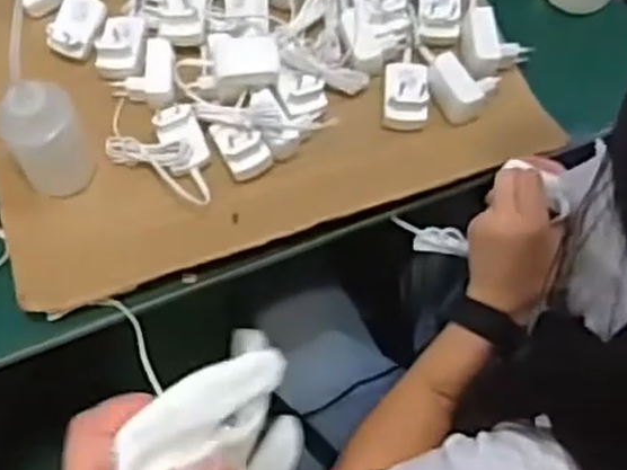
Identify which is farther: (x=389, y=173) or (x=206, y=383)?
(x=389, y=173)

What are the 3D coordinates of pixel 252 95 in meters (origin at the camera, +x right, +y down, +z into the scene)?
(-0.057, -0.128, 0.784)

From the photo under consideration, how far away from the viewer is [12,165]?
0.753 m

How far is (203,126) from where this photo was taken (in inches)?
30.30

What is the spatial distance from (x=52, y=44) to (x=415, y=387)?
457 mm

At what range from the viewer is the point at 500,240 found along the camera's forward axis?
2.090 ft

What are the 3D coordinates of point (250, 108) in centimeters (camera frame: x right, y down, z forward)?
(-5.7, -11.3, 76.5)

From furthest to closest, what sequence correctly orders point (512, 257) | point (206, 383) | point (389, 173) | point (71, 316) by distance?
point (389, 173)
point (71, 316)
point (512, 257)
point (206, 383)

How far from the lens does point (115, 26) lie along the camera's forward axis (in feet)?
2.581

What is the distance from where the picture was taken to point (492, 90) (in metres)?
0.802

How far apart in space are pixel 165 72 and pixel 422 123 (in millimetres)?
242

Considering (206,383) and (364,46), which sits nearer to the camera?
(206,383)

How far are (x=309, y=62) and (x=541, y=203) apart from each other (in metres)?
0.260

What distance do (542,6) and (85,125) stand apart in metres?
0.466

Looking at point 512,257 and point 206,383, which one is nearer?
point 206,383

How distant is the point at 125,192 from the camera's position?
0.789 meters

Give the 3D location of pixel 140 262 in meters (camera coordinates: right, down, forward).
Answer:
(-0.158, 0.025, 0.767)

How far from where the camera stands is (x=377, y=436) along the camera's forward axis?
0.674 metres

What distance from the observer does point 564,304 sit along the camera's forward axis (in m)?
0.711

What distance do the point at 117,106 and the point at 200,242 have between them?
0.499 feet

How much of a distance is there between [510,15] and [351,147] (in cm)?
22.9

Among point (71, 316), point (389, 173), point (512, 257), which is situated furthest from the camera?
point (389, 173)

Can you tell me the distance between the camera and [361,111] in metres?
0.810
